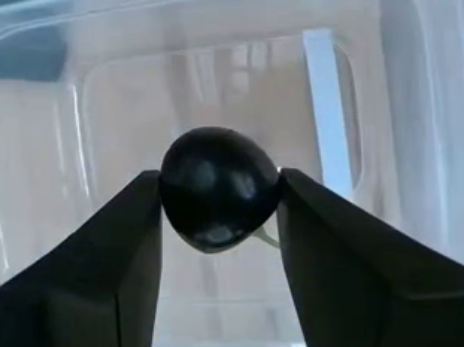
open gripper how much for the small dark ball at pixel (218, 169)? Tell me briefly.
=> The small dark ball at pixel (218, 169) is approximately 1.0 inches in width.
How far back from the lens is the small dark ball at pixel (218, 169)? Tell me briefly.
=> The z-distance from the camera to the small dark ball at pixel (218, 169) is 4.0 inches.
